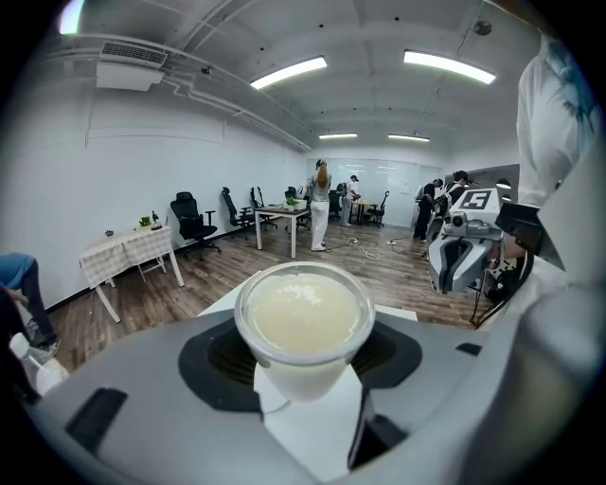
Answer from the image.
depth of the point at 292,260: 2.30 m
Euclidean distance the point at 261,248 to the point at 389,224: 4.61 m
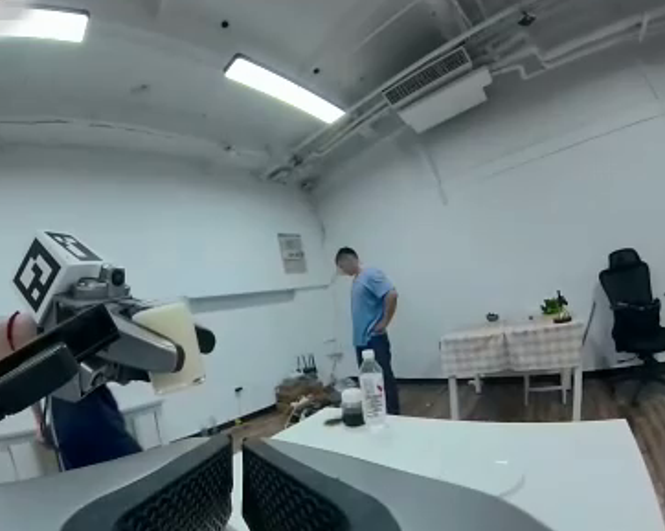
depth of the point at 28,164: 1.45 m
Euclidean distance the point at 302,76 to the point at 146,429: 3.70 m
